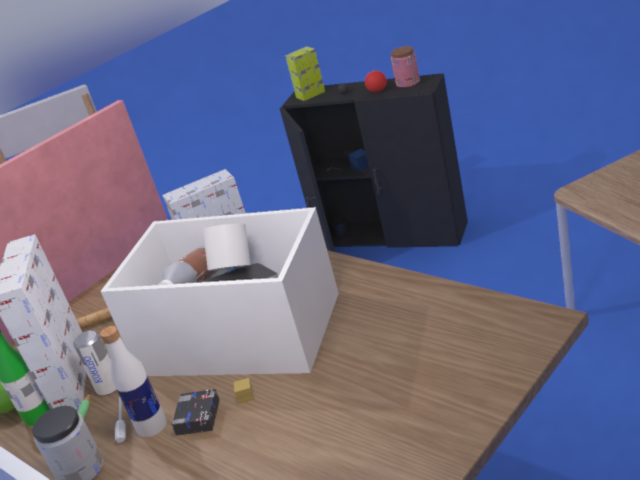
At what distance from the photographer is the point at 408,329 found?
5.305 ft

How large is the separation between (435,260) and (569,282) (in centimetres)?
64.4

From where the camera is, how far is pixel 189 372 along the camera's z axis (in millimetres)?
1651

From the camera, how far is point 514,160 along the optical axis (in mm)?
3613

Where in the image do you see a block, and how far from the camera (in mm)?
(243,390), 1529 mm

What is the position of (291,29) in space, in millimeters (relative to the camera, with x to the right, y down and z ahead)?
(-220, -1624, 6251)

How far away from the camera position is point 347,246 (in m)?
3.315

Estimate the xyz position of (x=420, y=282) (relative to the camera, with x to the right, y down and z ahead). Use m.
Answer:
(0.216, 0.092, 1.745)

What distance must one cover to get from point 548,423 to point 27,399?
1.396 meters

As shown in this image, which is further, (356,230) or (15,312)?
(356,230)

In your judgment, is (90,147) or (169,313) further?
(90,147)

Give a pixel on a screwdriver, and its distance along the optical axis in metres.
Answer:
(120, 426), 1.538 metres

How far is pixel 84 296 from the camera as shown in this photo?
2.032 m

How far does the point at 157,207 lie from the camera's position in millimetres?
2346

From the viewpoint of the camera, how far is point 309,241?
1623 mm

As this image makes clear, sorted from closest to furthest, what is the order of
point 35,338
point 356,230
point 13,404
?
1. point 35,338
2. point 13,404
3. point 356,230

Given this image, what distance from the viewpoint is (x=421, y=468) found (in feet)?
4.279

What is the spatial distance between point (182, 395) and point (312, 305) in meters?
0.306

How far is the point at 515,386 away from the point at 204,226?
0.740 meters
